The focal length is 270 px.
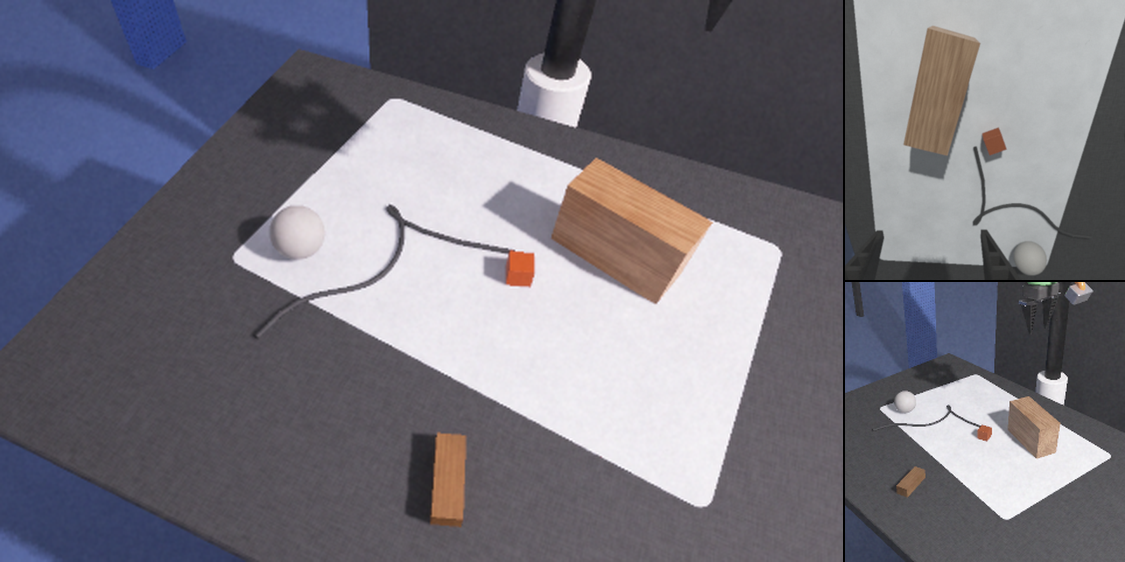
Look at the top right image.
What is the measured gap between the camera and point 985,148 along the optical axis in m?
0.413

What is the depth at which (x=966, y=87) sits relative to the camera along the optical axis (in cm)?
28.7

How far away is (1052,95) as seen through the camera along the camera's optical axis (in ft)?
1.280

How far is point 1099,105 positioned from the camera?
40.5cm

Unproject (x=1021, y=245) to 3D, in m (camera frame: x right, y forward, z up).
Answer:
(0.063, 0.475, -0.187)

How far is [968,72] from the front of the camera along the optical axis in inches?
11.05

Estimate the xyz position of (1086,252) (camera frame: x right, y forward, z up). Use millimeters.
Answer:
(189, 530, -216)

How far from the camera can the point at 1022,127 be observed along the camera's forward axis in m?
0.405

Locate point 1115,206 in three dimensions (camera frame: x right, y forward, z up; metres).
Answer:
(0.220, 0.487, -0.115)

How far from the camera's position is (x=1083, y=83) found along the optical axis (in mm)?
388

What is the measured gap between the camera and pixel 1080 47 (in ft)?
1.204

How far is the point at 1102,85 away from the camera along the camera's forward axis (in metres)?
0.392
